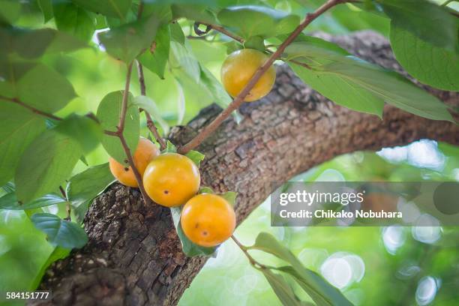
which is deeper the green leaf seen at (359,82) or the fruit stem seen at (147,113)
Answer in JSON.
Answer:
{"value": "fruit stem"}
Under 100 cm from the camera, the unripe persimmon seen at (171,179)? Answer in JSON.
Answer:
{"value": true}
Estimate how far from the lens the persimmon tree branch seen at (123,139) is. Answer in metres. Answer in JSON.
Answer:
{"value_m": 0.682}
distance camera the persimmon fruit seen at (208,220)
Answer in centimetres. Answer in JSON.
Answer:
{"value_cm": 67.7}
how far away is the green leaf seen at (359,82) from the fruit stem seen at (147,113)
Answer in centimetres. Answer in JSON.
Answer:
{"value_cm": 28.1}
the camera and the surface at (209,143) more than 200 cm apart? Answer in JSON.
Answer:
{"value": false}
